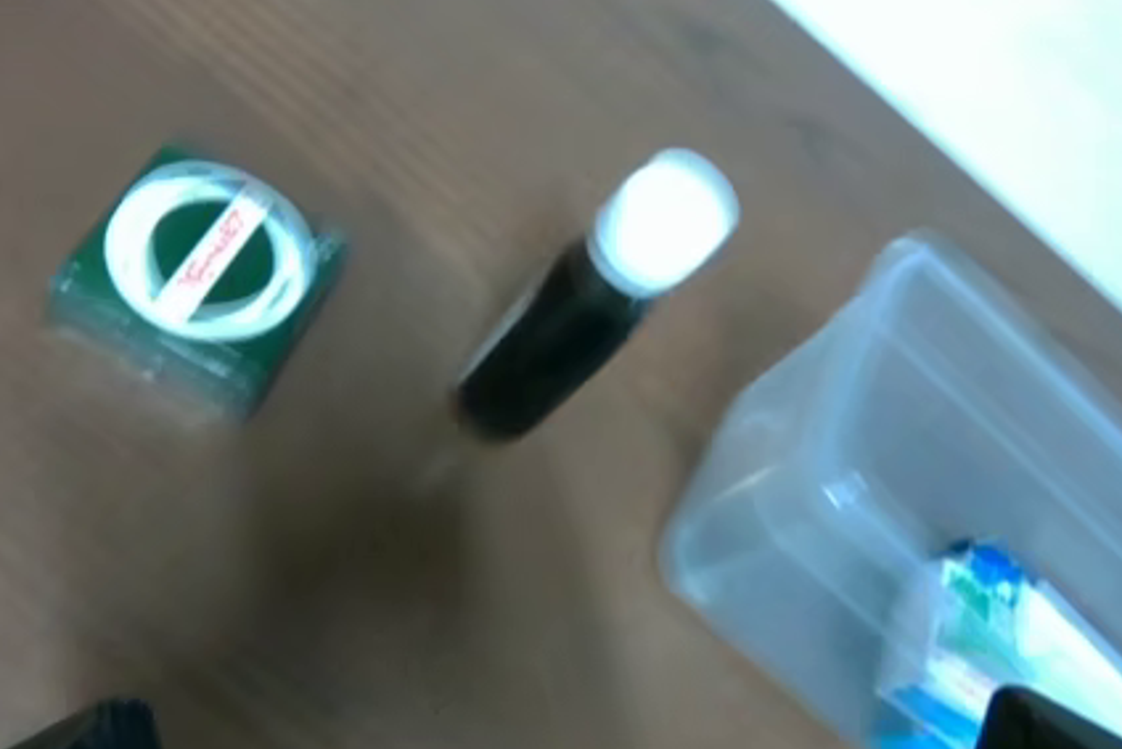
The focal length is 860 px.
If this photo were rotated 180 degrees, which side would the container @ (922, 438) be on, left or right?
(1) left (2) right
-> (1) left
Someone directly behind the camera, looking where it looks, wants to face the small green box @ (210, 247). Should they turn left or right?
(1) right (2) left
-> (2) left
